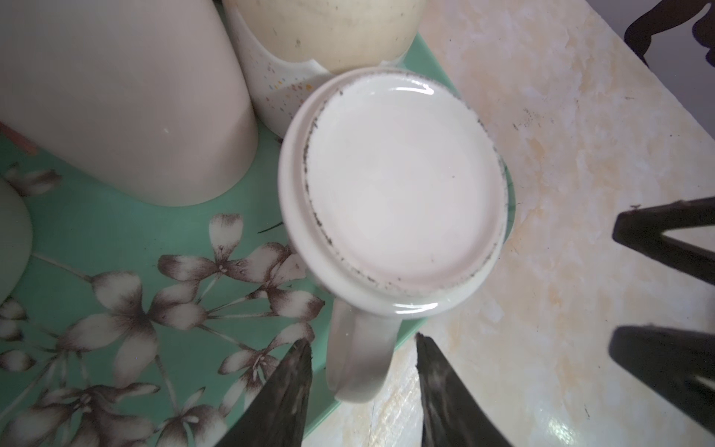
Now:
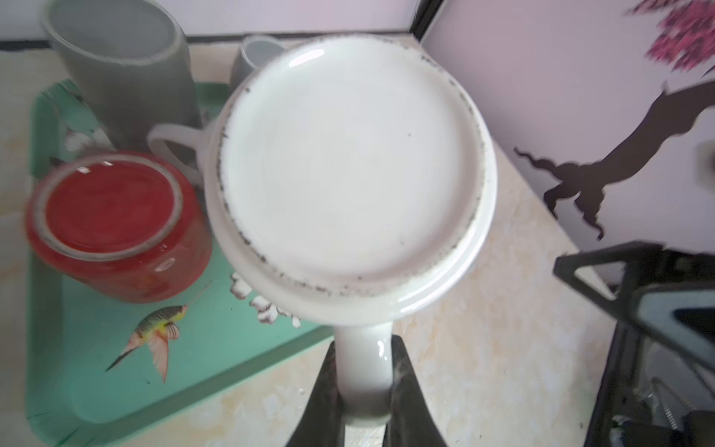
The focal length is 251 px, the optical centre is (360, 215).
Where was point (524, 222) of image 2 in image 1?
[601, 95]
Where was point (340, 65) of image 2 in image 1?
moved
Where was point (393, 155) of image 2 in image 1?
moved
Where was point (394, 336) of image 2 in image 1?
moved
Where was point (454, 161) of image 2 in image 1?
moved
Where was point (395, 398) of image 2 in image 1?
on the gripper
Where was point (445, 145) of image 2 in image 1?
moved
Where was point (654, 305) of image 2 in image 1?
out of view
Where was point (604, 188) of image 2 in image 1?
out of view
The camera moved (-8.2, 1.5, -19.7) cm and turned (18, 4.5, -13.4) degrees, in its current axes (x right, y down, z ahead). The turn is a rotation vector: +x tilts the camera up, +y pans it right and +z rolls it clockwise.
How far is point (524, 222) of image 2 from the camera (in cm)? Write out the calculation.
Match in image 1: (601, 95)
Lens distortion: small, but non-square pixels can throw off triangulation
Depth by eye ≈ 48.5 cm
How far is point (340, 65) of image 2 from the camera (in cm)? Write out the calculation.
Match in image 1: it moved, so can't triangulate
Depth by eye ≈ 7.3 cm
